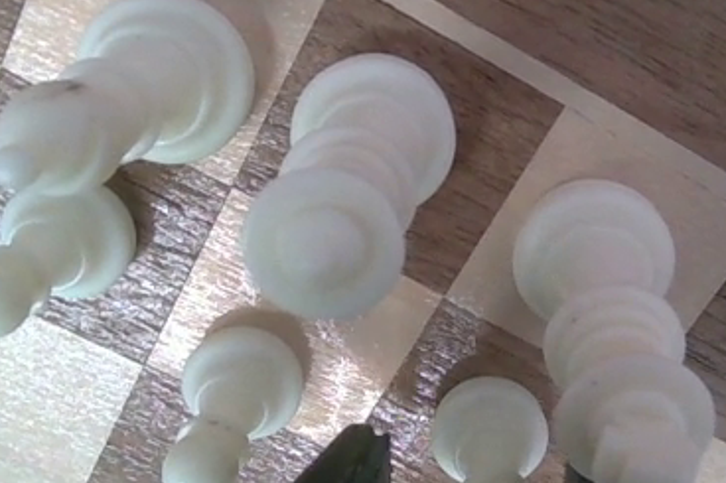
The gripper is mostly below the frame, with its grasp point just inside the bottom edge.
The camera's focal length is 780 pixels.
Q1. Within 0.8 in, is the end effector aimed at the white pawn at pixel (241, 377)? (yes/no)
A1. no

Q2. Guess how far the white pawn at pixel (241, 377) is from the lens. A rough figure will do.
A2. about 4 in

